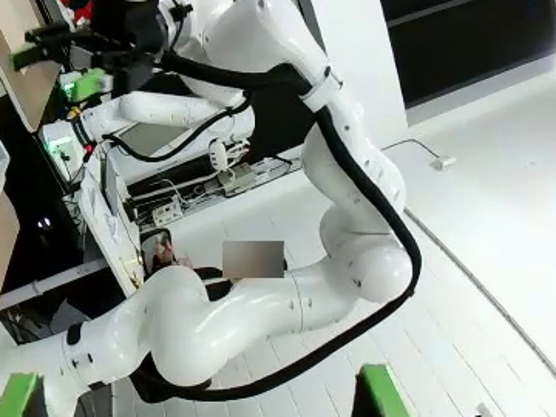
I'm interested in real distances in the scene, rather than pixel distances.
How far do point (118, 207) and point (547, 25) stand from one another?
5.308 meters

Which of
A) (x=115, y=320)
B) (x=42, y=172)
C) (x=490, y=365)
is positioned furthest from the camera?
(x=490, y=365)

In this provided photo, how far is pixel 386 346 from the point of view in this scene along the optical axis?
334.6 cm

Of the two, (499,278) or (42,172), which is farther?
(499,278)

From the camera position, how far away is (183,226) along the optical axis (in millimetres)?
5061

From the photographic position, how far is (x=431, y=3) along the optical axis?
16.529ft

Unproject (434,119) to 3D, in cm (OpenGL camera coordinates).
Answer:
(157.8, 88.3, -541.2)

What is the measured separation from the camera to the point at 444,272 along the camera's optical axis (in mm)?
3721

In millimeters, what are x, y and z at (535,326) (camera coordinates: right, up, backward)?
(1574, -691, -3102)

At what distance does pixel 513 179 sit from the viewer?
14.132ft

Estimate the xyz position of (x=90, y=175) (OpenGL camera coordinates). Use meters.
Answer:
(-0.763, 0.140, -2.193)

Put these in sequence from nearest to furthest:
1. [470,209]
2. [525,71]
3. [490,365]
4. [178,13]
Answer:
[178,13] → [490,365] → [470,209] → [525,71]

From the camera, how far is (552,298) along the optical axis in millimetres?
3239

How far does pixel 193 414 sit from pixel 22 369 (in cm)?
268.4

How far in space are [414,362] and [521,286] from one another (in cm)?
89.5

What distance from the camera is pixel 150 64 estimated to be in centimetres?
59.1

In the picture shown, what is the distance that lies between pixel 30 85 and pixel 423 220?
10.482 feet

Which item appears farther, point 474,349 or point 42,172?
point 474,349

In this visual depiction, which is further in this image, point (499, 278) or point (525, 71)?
point (525, 71)

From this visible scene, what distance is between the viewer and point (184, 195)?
16.760 feet

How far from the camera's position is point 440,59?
5359 mm

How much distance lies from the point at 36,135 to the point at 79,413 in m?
1.040

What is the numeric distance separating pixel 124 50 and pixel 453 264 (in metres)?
3.517
